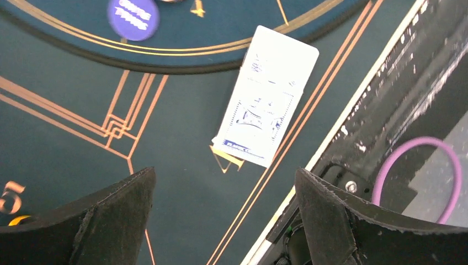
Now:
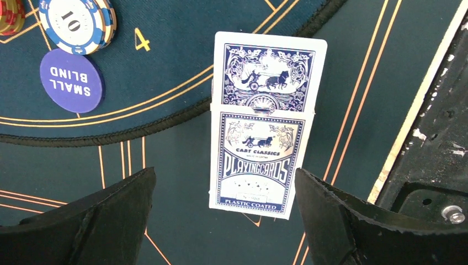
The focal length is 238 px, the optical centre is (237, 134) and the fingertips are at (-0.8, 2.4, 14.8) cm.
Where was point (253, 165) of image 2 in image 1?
[255, 119]
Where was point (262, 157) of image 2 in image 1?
[263, 114]
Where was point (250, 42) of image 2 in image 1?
[277, 37]
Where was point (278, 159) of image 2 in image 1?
[273, 117]
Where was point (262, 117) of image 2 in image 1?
[271, 86]
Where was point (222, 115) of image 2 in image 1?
[246, 77]
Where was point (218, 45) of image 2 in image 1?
[257, 33]
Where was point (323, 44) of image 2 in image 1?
[316, 51]
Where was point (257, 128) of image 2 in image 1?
[265, 92]
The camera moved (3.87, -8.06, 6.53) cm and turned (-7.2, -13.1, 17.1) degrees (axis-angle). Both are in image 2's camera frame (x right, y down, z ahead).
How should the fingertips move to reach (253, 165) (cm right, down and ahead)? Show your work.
Match in image 1: (255, 119)
Lens distortion: small
Corrected for the turn = (255, 119) rotated by (7.2, 13.1, -17.1) degrees = (301, 74)
Shift in y = 74 - 165 = -91 px
Pixels from centre = 74 - 134 = -60 px
Depth = (focal length * move down - pixels from centre * move ahead) / shift = (238 * (-8.06) - (-60) * 6.53) / (-91) = (-1918.28 - (-391.8)) / (-91) = -1526.48 / (-91) = 16.8 cm
Right of the camera = (x - centre x) * depth / focal length = (253 - 237) * 16.8 / 238 = 1.1 cm
Down from the camera = (y - centre y) * depth / focal length = (165 - 134) * 16.8 / 238 = 2.2 cm
Offset = (right, down, depth) - fingertips = (1.1, 2.2, 16.8) - (-0.8, 2.4, 14.8) = (1.9, -0.2, 2.0) cm
Between the fingers? maybe
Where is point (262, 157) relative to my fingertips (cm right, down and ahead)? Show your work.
Match in image 1: (263, 114)
Lens distortion: small
Corrected for the turn = (263, 114) rotated by (7.2, 13.1, -17.1) degrees = (309, 66)
Shift in y = 66 - 157 = -91 px
Pixels from centre = 66 - 134 = -68 px
Depth = (focal length * move down - pixels from centre * move ahead) / shift = (238 * (-8.06) - (-68) * 6.53) / (-91) = (-1918.28 - (-444.04)) / (-91) = -1474.24 / (-91) = 16.2 cm
Right of the camera = (x - centre x) * depth / focal length = (262 - 237) * 16.2 / 238 = 1.7 cm
Down from the camera = (y - centre y) * depth / focal length = (157 - 134) * 16.2 / 238 = 1.6 cm
Offset = (right, down, depth) - fingertips = (1.7, 1.6, 16.2) - (-0.8, 2.4, 14.8) = (2.5, -0.8, 1.4) cm
Between the fingers? no
